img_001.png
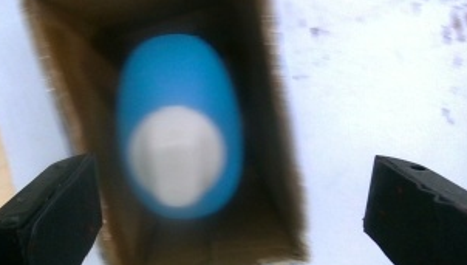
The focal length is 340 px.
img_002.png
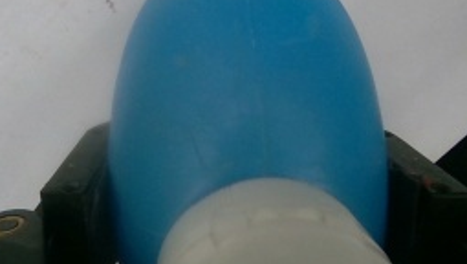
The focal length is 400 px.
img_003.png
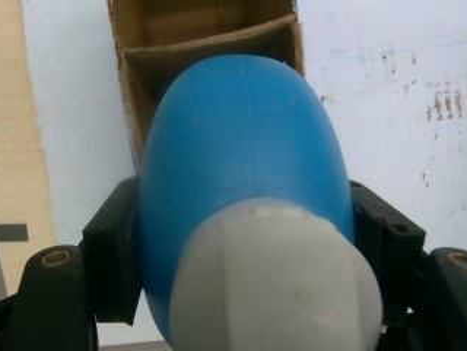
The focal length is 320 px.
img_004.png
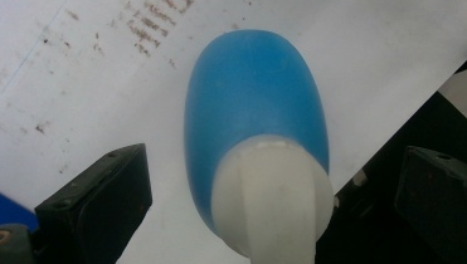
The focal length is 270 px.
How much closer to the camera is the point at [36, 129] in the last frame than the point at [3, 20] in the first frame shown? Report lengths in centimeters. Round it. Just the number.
4
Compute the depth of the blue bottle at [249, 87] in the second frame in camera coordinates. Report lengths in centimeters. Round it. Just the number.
8
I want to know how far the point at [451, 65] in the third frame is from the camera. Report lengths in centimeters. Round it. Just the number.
35
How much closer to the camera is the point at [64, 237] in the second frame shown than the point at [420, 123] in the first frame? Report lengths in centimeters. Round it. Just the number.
26
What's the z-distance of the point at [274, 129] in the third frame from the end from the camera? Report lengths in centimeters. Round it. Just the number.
8
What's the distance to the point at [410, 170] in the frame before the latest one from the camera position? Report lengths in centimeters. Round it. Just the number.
37
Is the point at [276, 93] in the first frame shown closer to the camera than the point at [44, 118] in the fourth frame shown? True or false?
true
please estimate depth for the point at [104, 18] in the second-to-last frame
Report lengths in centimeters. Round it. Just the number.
32
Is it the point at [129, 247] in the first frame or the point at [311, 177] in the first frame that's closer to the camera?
point at [129, 247] in the first frame
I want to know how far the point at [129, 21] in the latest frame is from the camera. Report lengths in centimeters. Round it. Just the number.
23
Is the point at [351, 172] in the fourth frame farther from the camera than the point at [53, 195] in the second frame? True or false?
true
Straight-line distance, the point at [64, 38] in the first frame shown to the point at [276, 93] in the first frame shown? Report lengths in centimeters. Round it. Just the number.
10
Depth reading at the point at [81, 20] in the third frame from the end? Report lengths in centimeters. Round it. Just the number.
21
